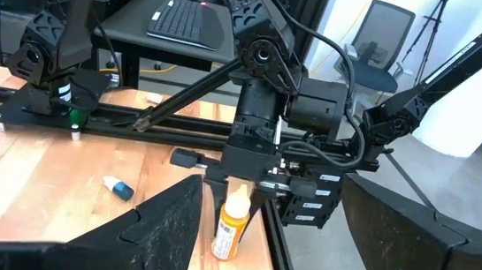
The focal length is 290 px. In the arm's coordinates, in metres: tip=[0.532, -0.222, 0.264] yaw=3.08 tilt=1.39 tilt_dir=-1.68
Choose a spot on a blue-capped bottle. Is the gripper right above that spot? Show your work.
Blue-capped bottle: pixel (118, 187)
Spot straight below the gripper: below the image
Offset right in the image ≈ -0.124 m
Offset up in the image ≈ 0.226 m
Image right, in the arm's axes = (cos(yaw), sin(yaw)) = (cos(3.08), sin(3.08)) = (-0.998, 0.062)
Image up, in the arm's axes = (-sin(yaw), cos(yaw)) = (-0.062, -0.998)
Move = offset right · image right + offset up · image up = -0.124 · (-0.998, 0.062) + 0.226 · (-0.062, -0.998) = (0.110, -0.233) m
Target = tip + move = (0.532, -0.222) + (0.110, -0.233) = (0.642, -0.455) m
Distance to move = √(0.110² + (-0.233)²) = 0.258 m
Lined up (within 0.02 m)? 0.258 ≥ 0.02, so no
